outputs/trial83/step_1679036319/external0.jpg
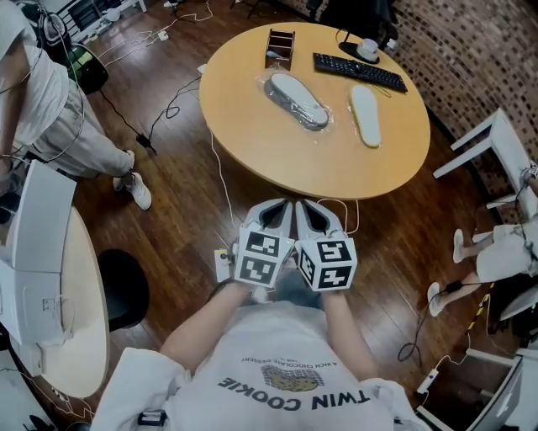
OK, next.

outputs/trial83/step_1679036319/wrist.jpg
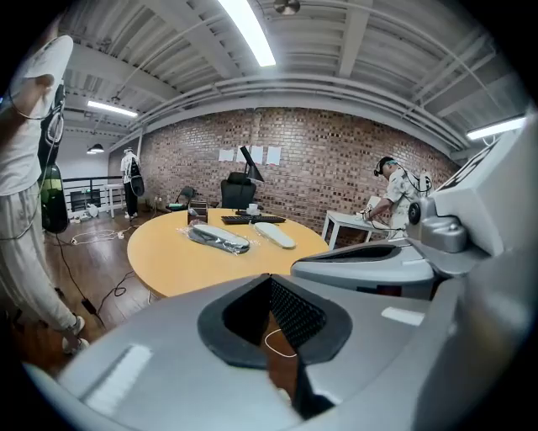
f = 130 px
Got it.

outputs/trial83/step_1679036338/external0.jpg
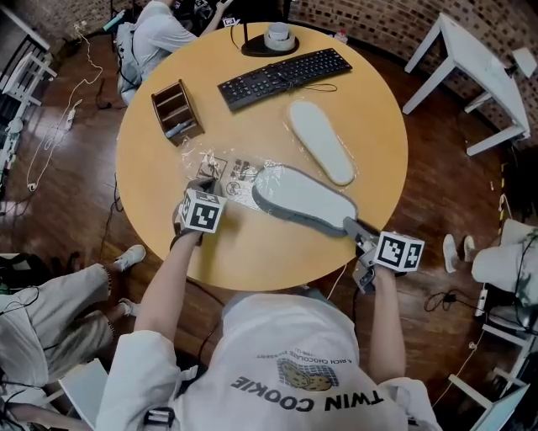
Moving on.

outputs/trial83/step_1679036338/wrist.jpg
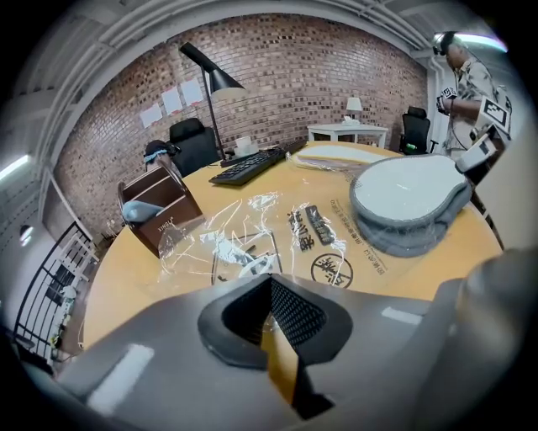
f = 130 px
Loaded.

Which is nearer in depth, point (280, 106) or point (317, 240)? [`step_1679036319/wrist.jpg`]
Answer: point (317, 240)
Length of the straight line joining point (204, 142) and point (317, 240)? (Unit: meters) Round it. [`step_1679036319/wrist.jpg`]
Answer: about 2.7 m
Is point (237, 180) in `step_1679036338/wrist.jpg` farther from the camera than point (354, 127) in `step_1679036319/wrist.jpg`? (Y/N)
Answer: N
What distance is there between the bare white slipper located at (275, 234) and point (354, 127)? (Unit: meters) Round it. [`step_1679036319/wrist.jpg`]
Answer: about 2.2 m
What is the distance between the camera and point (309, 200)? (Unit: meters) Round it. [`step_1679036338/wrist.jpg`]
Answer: about 0.2 m
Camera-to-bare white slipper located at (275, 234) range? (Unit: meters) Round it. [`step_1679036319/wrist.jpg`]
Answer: about 0.6 m
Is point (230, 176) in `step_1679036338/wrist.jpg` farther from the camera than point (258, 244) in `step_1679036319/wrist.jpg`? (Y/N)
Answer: N
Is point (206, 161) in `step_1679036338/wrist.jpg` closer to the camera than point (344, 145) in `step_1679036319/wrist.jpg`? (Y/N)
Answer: Y
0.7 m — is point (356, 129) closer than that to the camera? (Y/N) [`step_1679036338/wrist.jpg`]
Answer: N
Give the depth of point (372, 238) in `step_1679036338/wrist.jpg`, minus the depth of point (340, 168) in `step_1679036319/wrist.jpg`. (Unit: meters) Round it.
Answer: -1.6 m
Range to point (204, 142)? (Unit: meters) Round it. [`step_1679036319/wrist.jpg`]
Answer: about 2.2 m
